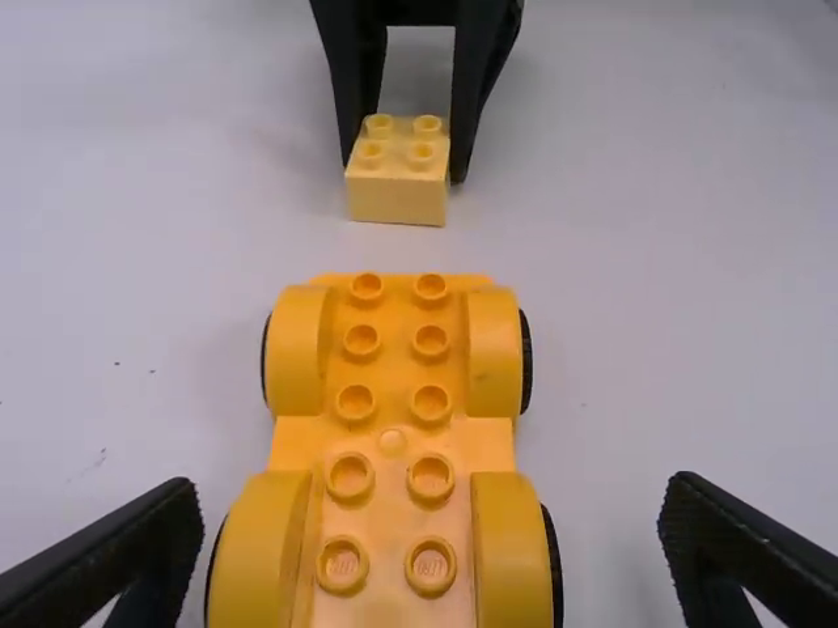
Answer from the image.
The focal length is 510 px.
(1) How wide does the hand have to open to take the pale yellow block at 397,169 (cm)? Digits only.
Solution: 3
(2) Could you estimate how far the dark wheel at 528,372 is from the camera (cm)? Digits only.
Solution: 12
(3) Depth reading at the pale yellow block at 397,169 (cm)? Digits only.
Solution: 16
